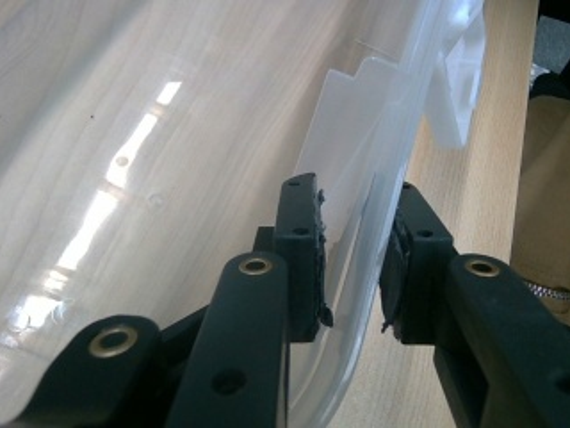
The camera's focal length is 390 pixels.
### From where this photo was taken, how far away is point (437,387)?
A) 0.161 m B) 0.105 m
A

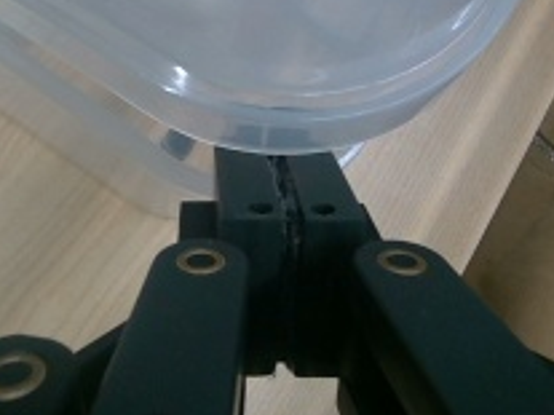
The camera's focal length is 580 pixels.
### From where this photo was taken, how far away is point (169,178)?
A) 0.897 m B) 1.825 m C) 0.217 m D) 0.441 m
C

